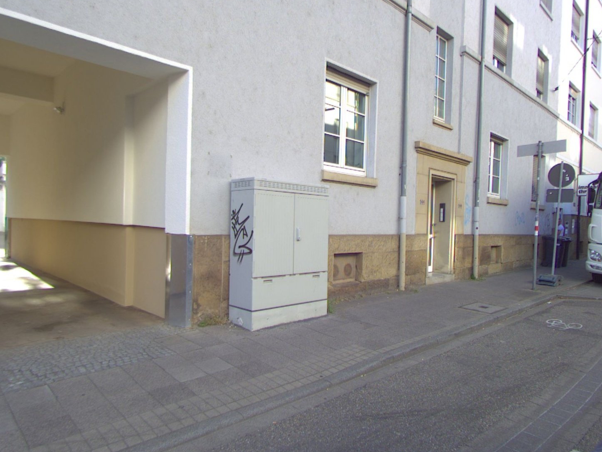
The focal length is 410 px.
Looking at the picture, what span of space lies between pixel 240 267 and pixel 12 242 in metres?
10.6

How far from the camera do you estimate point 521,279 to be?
10486 millimetres

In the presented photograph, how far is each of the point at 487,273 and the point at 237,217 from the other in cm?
859

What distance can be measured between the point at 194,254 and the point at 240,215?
2.42 ft

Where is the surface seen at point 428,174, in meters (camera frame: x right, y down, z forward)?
(2.79, -1.08, 9.15)

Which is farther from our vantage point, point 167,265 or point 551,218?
point 551,218

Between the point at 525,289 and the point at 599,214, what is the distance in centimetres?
394

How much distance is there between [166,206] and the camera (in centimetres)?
531

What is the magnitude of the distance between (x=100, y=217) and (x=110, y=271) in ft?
2.95

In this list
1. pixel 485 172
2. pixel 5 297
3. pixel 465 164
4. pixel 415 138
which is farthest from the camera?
pixel 485 172

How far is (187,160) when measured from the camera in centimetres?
506

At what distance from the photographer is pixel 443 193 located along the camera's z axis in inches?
405

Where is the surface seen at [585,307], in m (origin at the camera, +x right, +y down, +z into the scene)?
(5.18, 1.43, 7.74)

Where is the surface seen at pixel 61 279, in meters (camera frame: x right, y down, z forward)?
(-4.88, 1.05, 8.31)

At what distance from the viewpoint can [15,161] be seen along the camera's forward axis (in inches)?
458

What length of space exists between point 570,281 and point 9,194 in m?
15.9

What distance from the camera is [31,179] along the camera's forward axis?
10.3 metres

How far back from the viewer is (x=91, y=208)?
714cm

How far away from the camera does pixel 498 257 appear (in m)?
12.4

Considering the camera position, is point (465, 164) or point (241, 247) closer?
point (241, 247)

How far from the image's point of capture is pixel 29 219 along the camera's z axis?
10739 mm

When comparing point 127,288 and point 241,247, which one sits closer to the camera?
point 241,247

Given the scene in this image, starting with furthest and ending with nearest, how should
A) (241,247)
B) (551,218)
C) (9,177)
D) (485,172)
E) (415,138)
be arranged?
(551,218)
(9,177)
(485,172)
(415,138)
(241,247)
